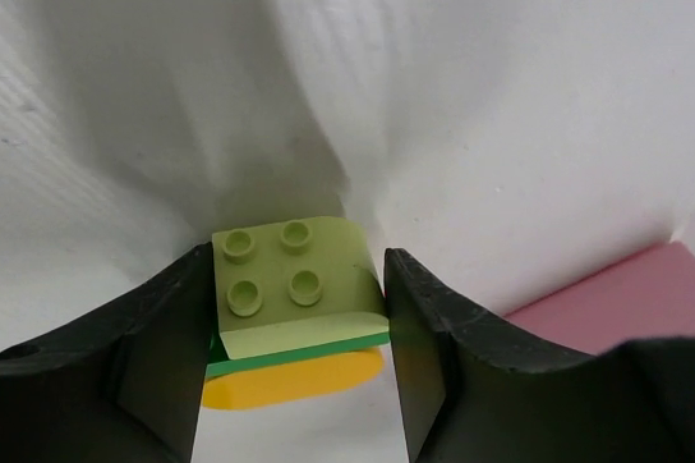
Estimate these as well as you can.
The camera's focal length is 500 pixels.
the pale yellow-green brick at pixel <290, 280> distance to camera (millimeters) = 132
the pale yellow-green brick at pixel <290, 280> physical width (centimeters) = 4
